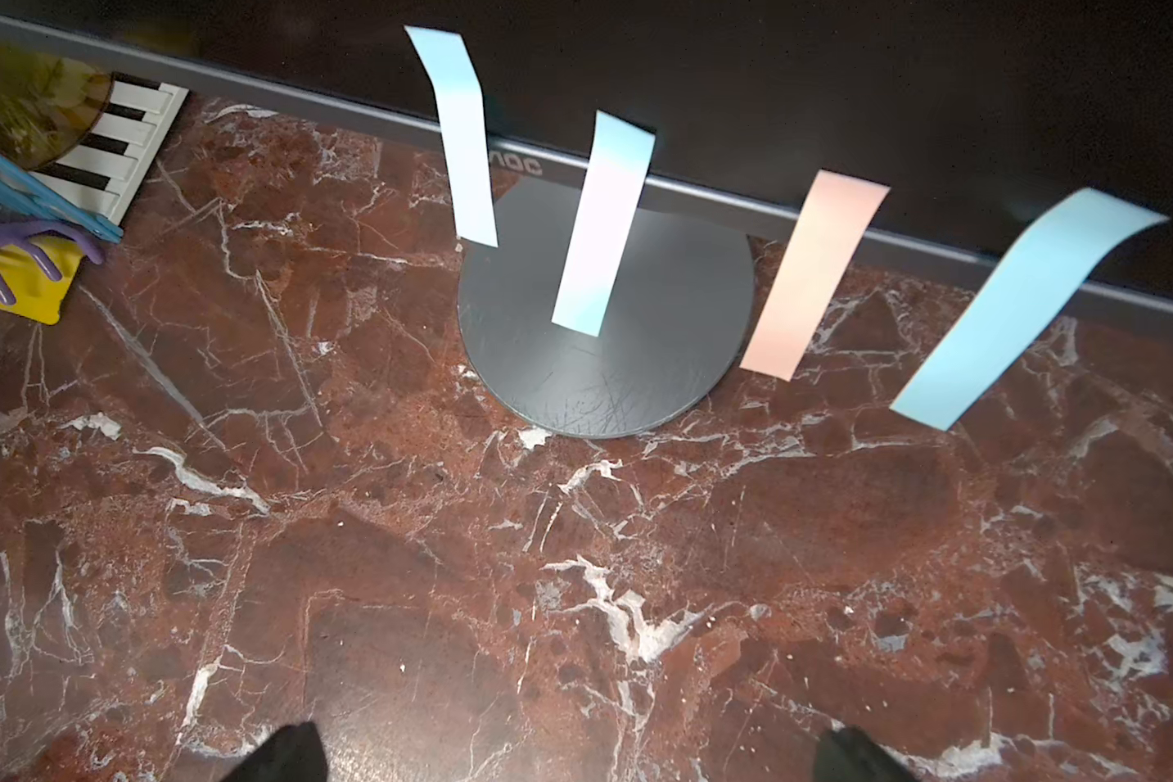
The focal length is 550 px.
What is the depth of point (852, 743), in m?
0.085
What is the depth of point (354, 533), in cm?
37.1
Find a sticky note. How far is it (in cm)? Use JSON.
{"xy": [1044, 267], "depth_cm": 14.7}
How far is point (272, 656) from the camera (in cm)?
36.1
